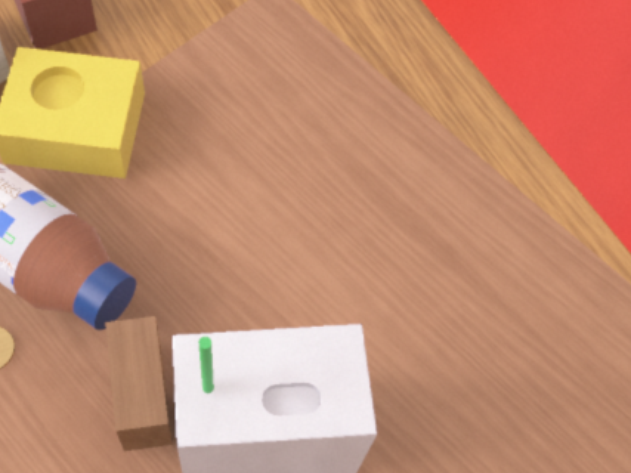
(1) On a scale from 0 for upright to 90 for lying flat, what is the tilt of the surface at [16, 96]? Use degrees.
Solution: around 90°
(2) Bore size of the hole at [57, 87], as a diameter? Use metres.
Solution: around 0.028 m
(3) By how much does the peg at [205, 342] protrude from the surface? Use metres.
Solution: around 0.048 m
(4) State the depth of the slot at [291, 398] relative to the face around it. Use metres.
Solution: around 0.005 m
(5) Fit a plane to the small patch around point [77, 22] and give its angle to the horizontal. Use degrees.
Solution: around 90°
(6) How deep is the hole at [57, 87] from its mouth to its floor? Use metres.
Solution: around 0.007 m
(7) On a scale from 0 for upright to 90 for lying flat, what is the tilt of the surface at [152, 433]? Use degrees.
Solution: around 0°
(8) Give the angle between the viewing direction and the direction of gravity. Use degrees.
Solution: around 30°
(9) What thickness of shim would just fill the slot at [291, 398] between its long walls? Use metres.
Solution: around 0.013 m
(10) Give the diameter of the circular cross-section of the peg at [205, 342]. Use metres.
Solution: around 0.005 m
